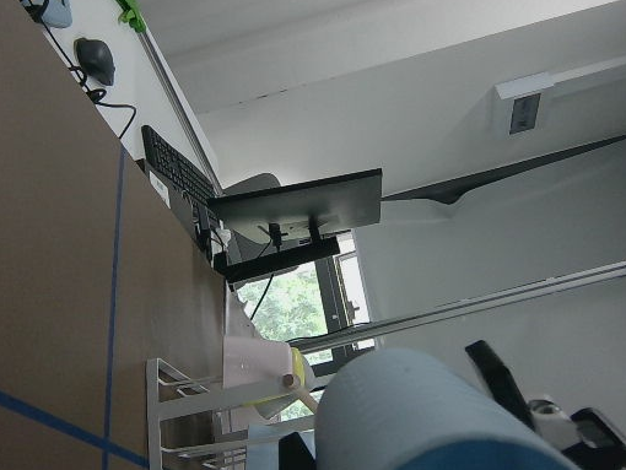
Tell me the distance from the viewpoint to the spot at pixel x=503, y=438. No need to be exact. About 18 centimetres.
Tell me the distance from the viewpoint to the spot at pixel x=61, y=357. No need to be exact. About 51 centimetres.
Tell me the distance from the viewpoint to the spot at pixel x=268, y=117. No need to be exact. About 247 centimetres.
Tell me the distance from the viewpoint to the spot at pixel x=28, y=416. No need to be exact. About 44 centimetres.
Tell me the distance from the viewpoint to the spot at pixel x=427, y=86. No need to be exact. About 247 centimetres.
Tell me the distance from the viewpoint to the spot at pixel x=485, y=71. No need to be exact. About 246 centimetres.
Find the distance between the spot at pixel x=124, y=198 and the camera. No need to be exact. About 73 centimetres.
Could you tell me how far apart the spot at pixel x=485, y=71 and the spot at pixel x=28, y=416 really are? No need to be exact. About 239 centimetres.
